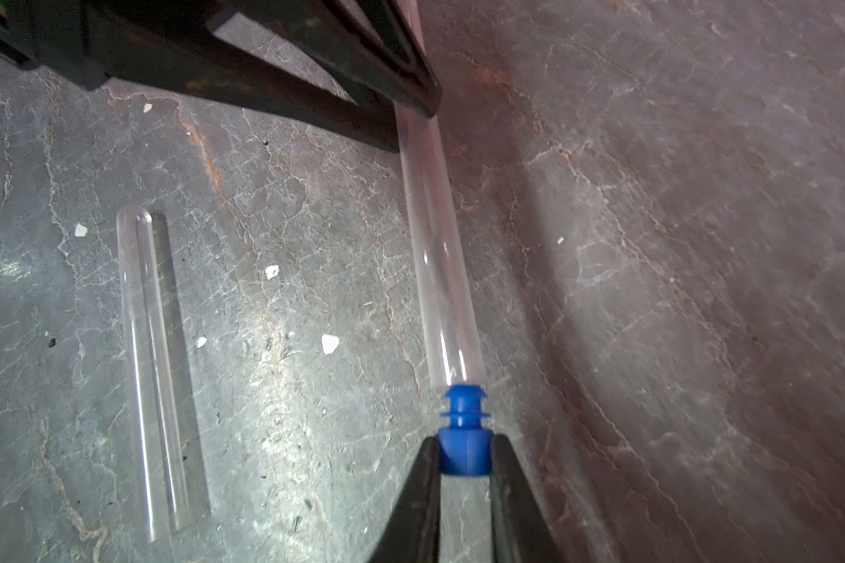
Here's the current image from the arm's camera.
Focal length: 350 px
### wrist cam says up or down from the tool axis for the blue stopper at <463, 427>?
Up.

